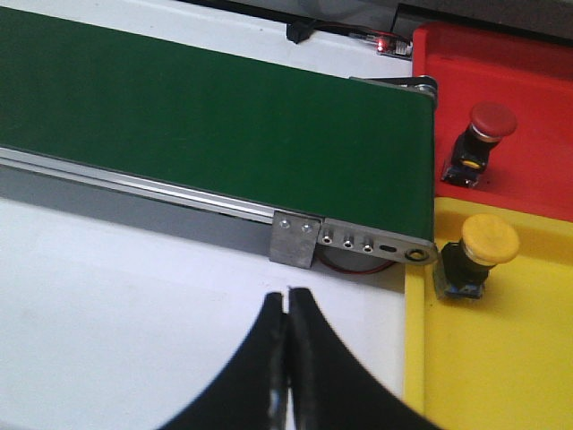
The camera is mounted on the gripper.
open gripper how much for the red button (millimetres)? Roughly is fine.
36

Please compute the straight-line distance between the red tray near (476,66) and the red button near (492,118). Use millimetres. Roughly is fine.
192

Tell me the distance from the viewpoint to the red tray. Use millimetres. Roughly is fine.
525

